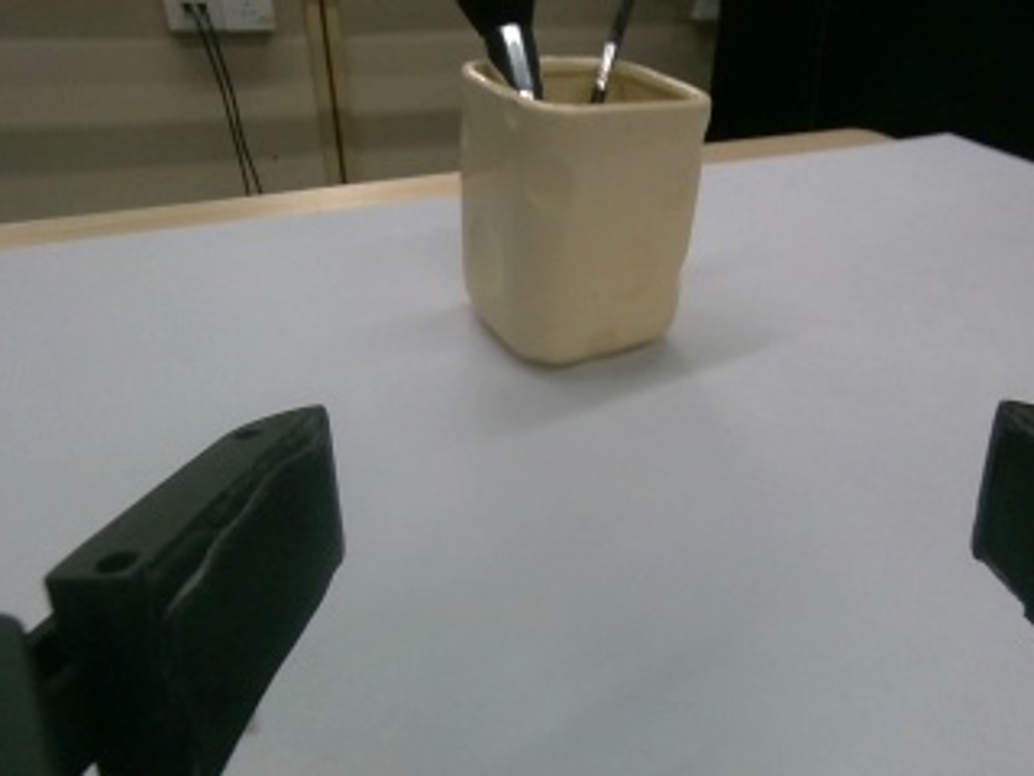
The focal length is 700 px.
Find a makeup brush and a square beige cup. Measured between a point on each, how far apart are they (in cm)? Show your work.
Makeup brush: pixel (609, 56), depth: about 30.4 cm
Square beige cup: pixel (580, 169), depth: about 24.6 cm
Difference in the image plane: about 6.9 cm
Depth difference = 30.4 - 24.6 = 5.8 cm
Total distance = sqrt(difference in the image plane^2 + depth difference^2) = sqrt(6.9^2 + 5.8^2) = 9.0 cm
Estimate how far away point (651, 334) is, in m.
0.31
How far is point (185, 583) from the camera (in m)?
0.06
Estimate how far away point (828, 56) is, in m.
1.43
